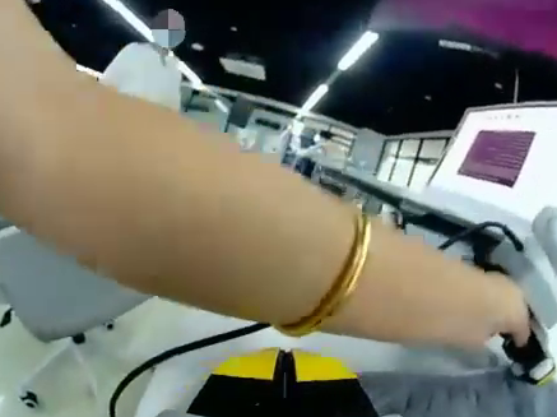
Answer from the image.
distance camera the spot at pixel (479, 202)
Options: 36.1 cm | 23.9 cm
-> 36.1 cm
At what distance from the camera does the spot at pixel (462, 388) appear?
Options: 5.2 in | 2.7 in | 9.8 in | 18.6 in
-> 5.2 in
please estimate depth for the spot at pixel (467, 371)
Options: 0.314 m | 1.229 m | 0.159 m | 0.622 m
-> 0.159 m
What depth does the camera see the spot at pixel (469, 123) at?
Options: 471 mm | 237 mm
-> 471 mm
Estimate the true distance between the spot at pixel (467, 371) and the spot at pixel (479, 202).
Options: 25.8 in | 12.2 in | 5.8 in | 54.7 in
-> 12.2 in
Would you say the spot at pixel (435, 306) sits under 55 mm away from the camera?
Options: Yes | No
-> No
